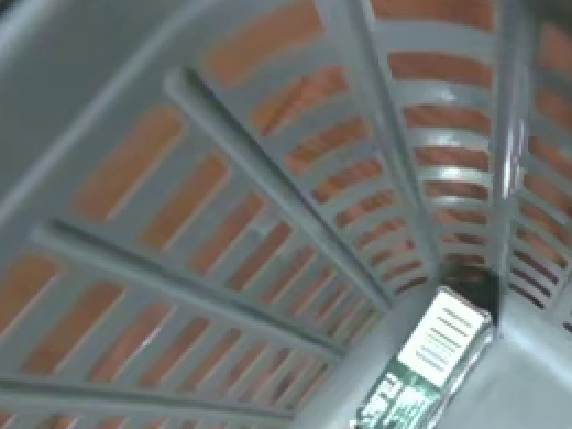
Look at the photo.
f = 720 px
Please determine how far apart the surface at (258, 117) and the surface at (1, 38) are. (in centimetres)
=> Roughly 5.6cm.
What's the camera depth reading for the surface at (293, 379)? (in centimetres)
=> I'd estimate 29.0cm.
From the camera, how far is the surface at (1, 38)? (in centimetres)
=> Around 11.8cm.
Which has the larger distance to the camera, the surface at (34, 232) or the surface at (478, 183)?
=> I think the surface at (478, 183).
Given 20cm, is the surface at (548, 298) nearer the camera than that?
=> No.
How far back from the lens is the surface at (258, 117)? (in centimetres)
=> Depth: 16.1cm.
